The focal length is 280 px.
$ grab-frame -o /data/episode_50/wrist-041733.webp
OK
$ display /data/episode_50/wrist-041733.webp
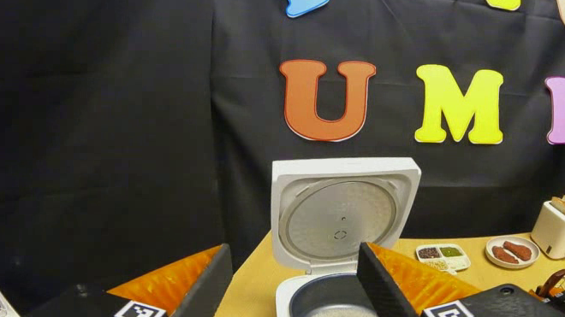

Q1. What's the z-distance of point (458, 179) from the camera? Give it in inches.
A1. 30.4 inches

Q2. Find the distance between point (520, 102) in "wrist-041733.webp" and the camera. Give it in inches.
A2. 25.7 inches

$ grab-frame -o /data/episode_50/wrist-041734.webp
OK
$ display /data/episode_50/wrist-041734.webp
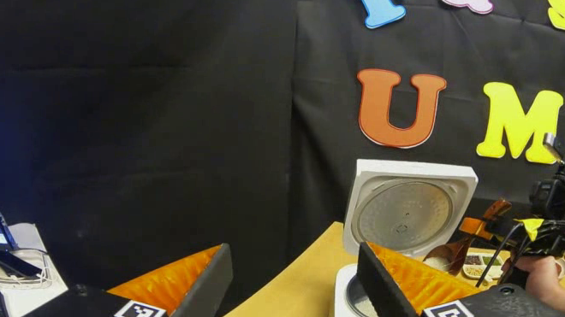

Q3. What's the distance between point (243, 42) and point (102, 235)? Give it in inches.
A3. 30.2 inches

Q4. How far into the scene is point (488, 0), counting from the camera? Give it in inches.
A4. 23.3 inches

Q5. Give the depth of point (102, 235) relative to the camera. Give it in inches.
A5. 23.2 inches

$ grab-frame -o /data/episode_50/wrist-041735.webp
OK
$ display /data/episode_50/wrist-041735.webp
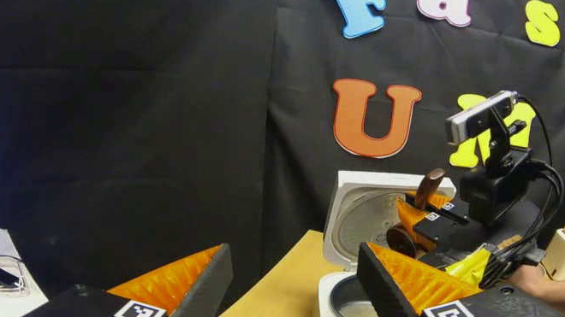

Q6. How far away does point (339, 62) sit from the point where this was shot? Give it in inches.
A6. 35.8 inches

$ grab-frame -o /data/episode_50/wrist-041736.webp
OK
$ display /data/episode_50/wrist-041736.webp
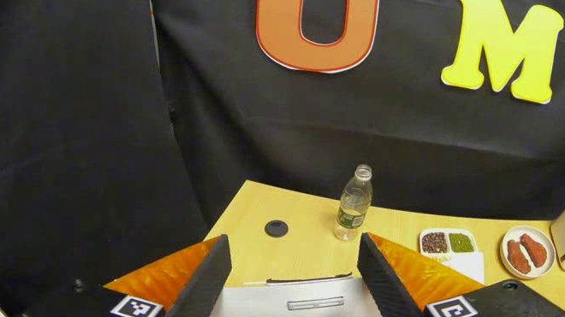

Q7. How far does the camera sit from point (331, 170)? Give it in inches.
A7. 27.5 inches

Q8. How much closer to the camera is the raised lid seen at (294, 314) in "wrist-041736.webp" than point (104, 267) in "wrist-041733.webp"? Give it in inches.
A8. 18.4 inches

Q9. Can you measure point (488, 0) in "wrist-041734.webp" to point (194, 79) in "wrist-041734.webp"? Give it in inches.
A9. 40.8 inches

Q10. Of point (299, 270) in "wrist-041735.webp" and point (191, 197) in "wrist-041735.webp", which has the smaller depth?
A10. point (299, 270) in "wrist-041735.webp"

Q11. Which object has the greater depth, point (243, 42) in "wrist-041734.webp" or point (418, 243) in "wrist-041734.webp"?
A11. point (243, 42) in "wrist-041734.webp"

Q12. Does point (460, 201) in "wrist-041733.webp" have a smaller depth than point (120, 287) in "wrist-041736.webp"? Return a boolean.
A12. false

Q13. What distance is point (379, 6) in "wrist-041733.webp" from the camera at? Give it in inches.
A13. 28.5 inches

